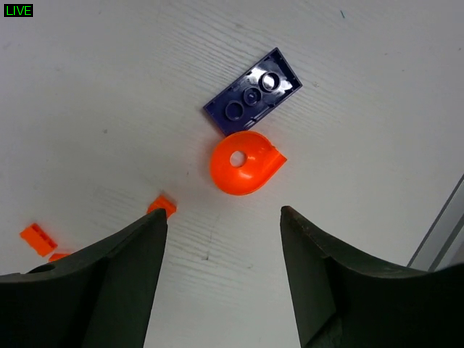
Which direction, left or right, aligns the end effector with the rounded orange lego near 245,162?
right

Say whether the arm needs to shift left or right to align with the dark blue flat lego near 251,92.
right

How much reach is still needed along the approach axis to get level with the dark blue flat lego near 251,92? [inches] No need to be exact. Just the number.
3

